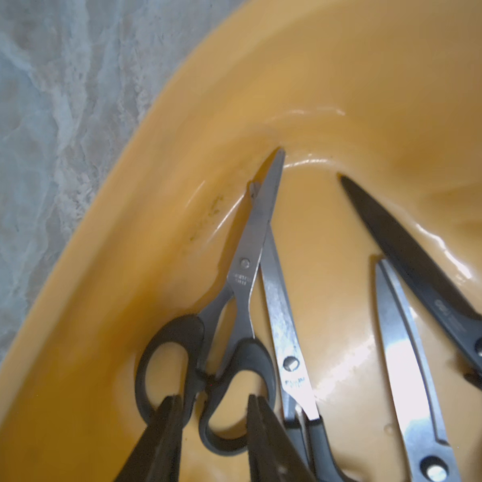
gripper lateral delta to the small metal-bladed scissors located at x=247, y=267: 1.1 cm to the right
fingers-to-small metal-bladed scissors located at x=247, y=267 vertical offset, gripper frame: 3.2 cm up
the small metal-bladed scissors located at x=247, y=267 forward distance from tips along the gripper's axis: 3.0 cm
